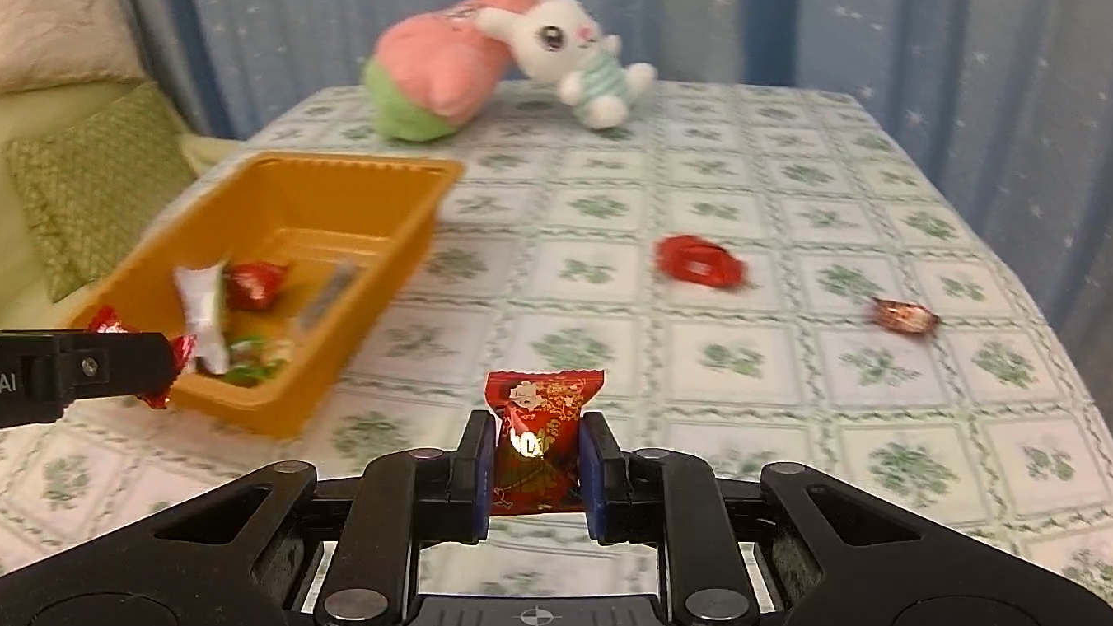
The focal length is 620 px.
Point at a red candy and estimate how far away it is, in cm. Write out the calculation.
Pixel: (685, 257)
Edge pixels: (655, 252), (744, 269)
Size in pixels = √((744 - 655)² + (269 - 252)²) = 91 px
Actual size ≈ 6.6 cm
Depth = focal length · actual size / size in pixels = 620 · 6.6 / 91 = 45.0 cm
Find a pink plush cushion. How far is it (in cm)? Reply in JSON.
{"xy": [438, 60], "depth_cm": 59.0}
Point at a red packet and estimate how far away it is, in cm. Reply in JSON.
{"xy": [539, 409], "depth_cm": 14.1}
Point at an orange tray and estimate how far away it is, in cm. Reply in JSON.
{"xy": [310, 212], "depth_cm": 51.7}
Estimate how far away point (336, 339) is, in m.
0.35
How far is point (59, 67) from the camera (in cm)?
100.3
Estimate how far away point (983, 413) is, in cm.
30.0
